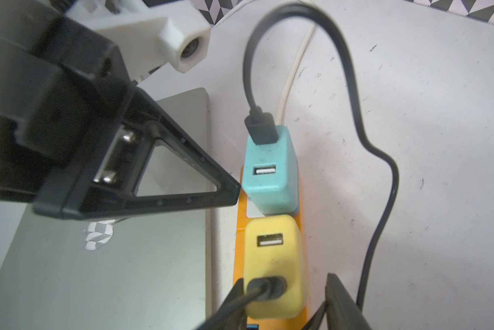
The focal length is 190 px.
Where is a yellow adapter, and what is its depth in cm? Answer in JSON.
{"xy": [273, 240], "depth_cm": 9.3}
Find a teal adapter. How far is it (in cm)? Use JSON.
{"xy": [271, 166], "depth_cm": 10.4}
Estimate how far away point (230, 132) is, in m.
0.219
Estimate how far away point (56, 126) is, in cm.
7.1
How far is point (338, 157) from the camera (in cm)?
18.4
